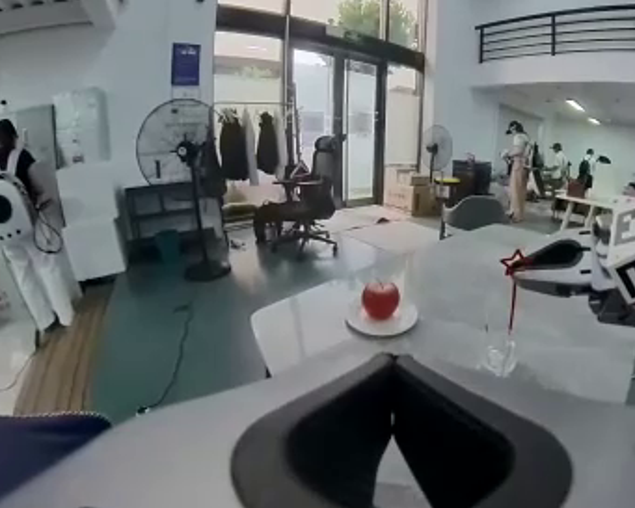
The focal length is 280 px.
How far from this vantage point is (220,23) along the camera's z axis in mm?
2668

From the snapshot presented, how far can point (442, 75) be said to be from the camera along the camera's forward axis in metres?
3.975

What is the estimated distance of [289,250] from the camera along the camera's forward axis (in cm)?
296.8

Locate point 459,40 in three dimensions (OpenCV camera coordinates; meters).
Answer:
(2.423, -3.972, 3.844)

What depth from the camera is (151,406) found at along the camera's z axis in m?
1.233

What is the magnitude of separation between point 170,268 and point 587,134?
25.209 ft

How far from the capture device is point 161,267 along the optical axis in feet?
8.764

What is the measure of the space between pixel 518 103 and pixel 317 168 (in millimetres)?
5194

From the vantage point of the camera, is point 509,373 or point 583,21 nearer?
point 509,373

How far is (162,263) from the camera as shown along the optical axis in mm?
2748

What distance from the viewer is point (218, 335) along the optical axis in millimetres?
1730

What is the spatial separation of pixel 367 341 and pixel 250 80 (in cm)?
356.6

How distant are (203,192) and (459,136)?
449.4 centimetres

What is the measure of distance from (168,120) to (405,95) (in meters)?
3.609

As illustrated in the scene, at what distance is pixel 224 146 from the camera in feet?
10.086

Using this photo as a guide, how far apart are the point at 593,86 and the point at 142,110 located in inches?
242.64

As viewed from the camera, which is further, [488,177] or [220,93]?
[488,177]

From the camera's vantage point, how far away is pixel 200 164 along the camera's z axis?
2930mm

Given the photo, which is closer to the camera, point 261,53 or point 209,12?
point 209,12

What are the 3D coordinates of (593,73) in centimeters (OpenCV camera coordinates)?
(403.3, -273.6, 240.8)

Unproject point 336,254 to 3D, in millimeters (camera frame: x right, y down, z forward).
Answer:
(182, 2, 2826)
